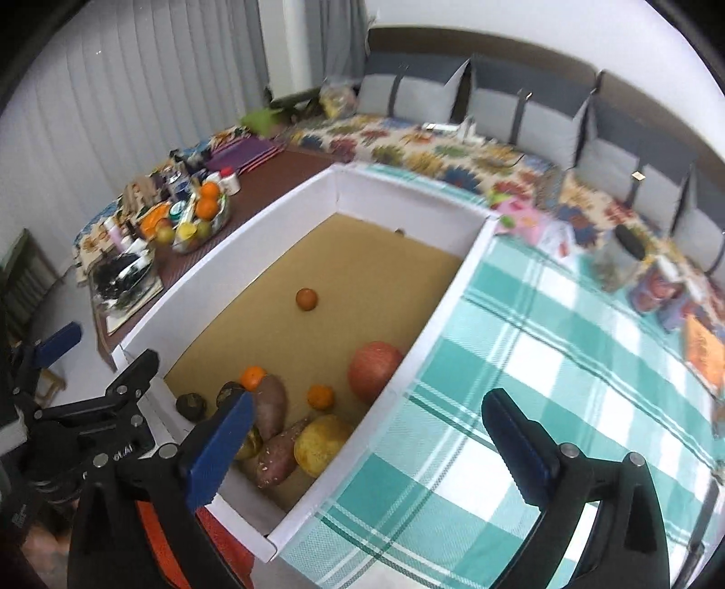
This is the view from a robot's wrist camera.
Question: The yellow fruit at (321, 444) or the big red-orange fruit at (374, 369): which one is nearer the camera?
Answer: yellow fruit

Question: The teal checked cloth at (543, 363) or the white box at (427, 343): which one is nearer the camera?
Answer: white box

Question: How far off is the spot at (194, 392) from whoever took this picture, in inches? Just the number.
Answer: 12.7

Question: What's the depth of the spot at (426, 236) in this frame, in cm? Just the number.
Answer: 45.8

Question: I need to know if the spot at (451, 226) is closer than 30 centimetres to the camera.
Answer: No

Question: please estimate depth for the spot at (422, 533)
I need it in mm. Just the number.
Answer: 223

